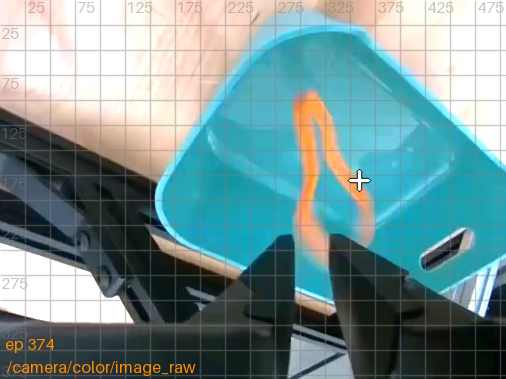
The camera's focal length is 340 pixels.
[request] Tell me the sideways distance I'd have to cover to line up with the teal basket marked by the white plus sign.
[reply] 3.9 cm to the right, roughly.
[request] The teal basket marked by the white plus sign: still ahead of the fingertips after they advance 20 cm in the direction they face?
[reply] no
